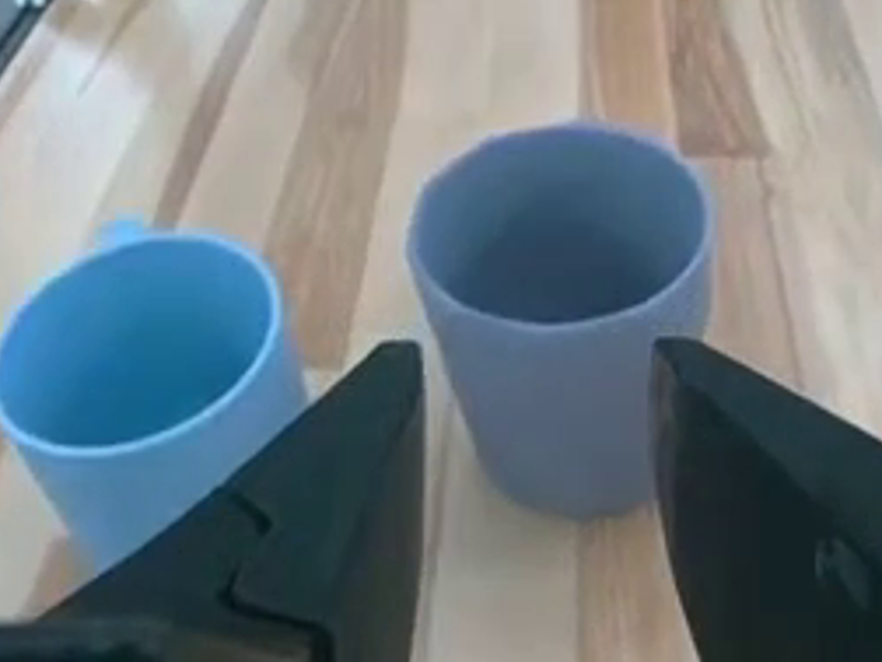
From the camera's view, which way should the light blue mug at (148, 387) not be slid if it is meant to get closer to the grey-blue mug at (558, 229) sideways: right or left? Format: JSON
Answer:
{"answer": "left"}
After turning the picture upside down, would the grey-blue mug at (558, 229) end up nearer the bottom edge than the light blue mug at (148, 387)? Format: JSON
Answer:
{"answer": "yes"}
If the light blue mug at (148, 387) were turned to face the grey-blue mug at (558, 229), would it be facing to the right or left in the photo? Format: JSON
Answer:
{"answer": "right"}
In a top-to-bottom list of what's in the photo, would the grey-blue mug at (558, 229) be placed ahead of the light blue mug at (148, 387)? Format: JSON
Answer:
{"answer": "yes"}
